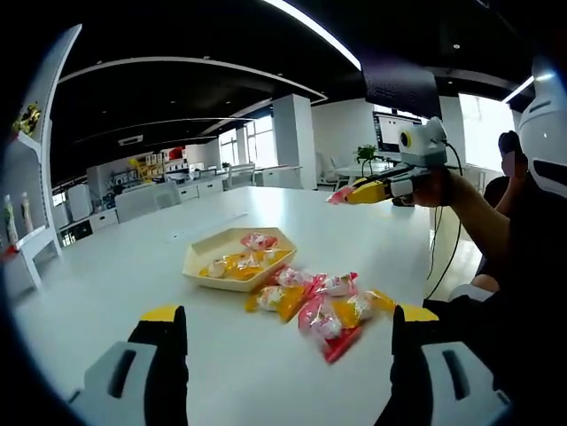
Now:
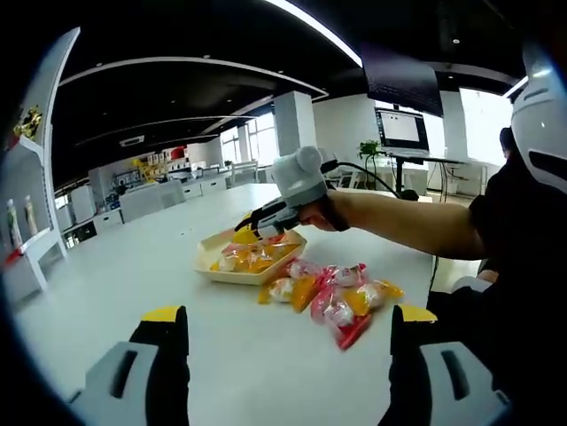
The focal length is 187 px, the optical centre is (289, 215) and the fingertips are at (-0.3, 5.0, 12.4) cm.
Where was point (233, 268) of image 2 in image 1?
[221, 274]
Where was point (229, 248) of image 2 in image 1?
[219, 252]
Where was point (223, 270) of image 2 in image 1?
[212, 275]
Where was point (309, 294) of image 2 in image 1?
[297, 303]
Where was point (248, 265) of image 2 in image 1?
[236, 271]
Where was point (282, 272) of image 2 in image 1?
[270, 280]
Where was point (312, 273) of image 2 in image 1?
[301, 282]
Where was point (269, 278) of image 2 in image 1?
[258, 285]
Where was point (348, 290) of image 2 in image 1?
[338, 300]
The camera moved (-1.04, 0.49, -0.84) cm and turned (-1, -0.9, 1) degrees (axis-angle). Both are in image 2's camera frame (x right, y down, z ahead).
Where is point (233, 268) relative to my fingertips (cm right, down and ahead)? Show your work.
Same point in image 1: (221, 274)
Lens distortion: small
Without the rotation = (221, 274) rotated by (1, 0.9, -1) degrees = (226, 271)
Parallax in x = 226 - 233 = -7 px, too small to triangulate
Depth ≈ 28.5 cm
Right of the camera ≈ -9.0 cm
Down from the camera ≈ 8.5 cm
Offset = (right, down, depth) - fingertips = (-9.0, 8.5, 28.5) - (-0.3, 5.0, 12.4) = (-8.7, 3.5, 16.1) cm
Would the fingertips close on that exact spot? no
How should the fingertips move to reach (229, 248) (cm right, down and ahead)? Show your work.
Same point in image 1: (219, 252)
Lens distortion: small
Without the rotation = (219, 252) rotated by (1, 0.9, -1) degrees = (223, 250)
Parallax in x = 223 - 229 = -6 px, too small to triangulate
Depth ≈ 34.5 cm
Right of the camera ≈ -11.6 cm
Down from the camera ≈ 6.3 cm
Offset = (right, down, depth) - fingertips = (-11.6, 6.3, 34.5) - (-0.3, 5.0, 12.4) = (-11.3, 1.3, 22.1) cm
Would the fingertips close on that exact spot? no
